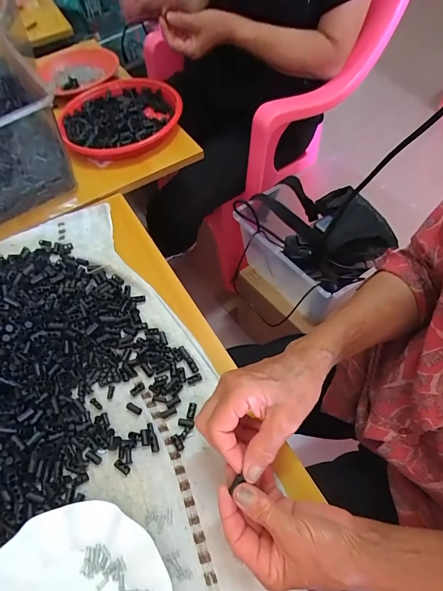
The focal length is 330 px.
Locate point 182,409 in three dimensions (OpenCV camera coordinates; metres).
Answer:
(-0.047, 0.138, 0.371)

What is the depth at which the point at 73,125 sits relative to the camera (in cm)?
71.0

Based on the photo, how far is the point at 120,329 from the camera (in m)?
0.44

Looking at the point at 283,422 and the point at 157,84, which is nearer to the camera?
the point at 283,422

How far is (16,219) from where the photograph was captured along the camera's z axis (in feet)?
1.89

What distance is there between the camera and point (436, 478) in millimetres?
321

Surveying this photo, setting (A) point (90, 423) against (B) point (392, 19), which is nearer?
(A) point (90, 423)

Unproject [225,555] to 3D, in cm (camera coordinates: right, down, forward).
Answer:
(0.4, 25.4, 28.3)

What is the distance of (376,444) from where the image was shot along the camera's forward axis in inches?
14.20

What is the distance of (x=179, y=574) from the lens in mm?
273

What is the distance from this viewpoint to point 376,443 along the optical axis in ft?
1.18

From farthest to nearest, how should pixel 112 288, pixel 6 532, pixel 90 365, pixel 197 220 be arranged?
pixel 197 220
pixel 112 288
pixel 90 365
pixel 6 532

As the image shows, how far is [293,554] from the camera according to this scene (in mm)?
228

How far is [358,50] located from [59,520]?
93.9cm

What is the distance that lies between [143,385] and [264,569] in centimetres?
22.8

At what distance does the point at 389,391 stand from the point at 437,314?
102mm

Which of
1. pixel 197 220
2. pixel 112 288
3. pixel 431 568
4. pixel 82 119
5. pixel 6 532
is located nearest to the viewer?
pixel 431 568

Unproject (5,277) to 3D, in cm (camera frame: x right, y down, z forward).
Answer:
(-28.9, -1.9, 43.8)

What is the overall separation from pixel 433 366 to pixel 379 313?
71mm

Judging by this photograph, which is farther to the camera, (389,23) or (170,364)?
(389,23)

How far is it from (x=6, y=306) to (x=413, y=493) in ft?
1.75

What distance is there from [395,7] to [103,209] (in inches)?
25.74

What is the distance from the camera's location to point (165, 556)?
0.28 meters
